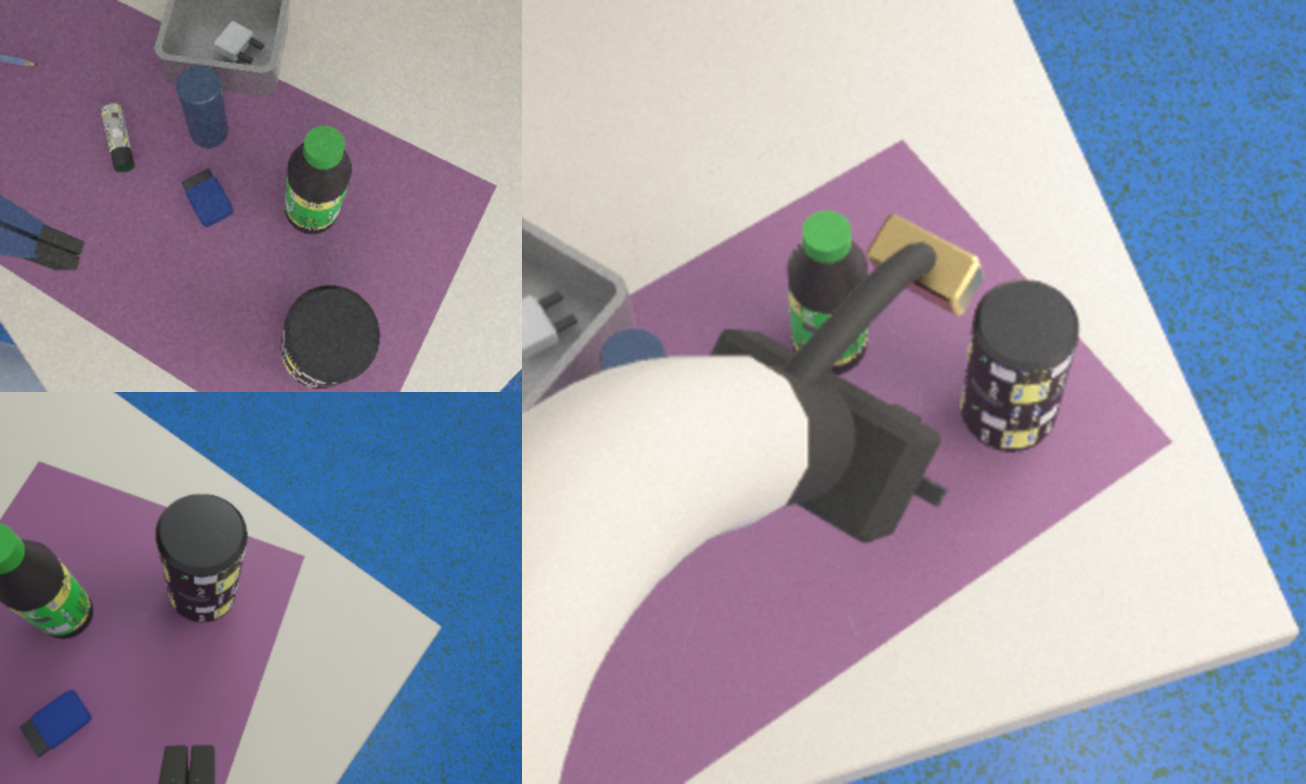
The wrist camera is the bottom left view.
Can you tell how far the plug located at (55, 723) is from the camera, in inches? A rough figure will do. 12 inches
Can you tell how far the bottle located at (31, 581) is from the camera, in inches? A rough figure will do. 10 inches
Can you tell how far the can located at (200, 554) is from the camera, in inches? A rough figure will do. 10 inches
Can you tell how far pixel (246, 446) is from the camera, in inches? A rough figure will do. 60 inches
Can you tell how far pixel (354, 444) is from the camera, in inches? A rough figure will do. 63 inches
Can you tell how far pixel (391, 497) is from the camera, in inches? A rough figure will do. 60 inches
